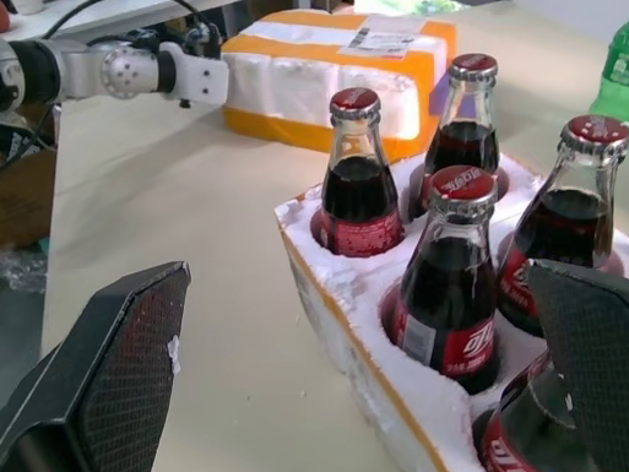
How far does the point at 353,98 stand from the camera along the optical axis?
0.270 m

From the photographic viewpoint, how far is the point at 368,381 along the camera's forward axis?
0.267 m

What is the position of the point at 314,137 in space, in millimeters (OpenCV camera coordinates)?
(0, -110, 547)

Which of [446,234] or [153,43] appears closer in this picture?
[446,234]

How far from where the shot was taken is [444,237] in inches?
8.51

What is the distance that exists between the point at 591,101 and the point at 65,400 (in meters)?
0.695

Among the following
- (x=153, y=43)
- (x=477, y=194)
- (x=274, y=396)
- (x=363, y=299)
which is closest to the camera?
(x=477, y=194)

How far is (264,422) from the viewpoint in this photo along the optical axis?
12.68 inches

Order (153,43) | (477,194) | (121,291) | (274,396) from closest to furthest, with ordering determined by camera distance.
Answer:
(121,291) < (477,194) < (274,396) < (153,43)

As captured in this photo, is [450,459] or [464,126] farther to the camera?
[464,126]

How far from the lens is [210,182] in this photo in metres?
0.535

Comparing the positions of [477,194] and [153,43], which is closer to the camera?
[477,194]

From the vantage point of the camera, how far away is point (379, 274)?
0.287 metres

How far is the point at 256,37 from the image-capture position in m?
0.561

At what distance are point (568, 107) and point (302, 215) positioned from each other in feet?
1.452

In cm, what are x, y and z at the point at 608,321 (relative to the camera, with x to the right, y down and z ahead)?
(4.6, 1.4, 7.8)

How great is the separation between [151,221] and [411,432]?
0.357 meters

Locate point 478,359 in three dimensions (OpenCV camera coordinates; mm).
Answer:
(85, 64, 252)

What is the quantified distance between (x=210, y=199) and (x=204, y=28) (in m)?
0.199

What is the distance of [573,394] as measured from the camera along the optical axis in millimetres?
88

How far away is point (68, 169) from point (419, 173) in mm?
445

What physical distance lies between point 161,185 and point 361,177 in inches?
12.62

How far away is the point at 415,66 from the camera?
49.1 centimetres
